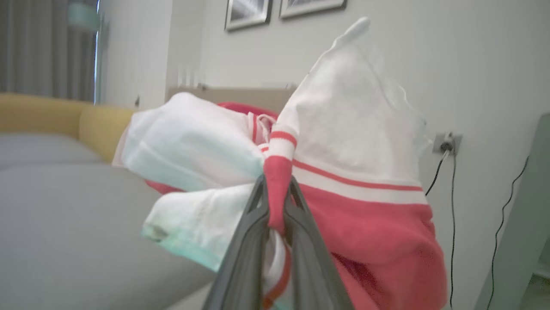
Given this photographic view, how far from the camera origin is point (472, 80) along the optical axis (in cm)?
77.5

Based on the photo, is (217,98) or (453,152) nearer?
(453,152)

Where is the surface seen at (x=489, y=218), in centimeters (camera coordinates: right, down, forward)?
(82.4, 20.6, 76.9)

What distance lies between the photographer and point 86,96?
2.614 m

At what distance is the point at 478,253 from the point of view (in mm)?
792

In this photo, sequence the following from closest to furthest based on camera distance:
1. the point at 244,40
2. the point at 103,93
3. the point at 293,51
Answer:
the point at 293,51, the point at 244,40, the point at 103,93

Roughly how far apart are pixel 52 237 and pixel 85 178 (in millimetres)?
497

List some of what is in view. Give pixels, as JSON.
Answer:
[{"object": "garment", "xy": [365, 215]}]

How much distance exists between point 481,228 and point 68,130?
302.2 centimetres

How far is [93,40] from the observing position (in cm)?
255.2

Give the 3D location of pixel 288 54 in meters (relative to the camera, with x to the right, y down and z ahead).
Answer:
(0.078, -0.647, 1.235)

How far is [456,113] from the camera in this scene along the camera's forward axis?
81.2cm

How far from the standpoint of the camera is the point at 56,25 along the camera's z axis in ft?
7.379

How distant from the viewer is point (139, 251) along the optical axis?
1.628 ft

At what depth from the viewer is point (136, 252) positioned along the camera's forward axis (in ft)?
1.619

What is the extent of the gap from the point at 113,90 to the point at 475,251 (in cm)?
320.0

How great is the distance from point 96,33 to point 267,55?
231.6 centimetres

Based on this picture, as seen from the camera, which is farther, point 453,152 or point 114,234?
point 453,152
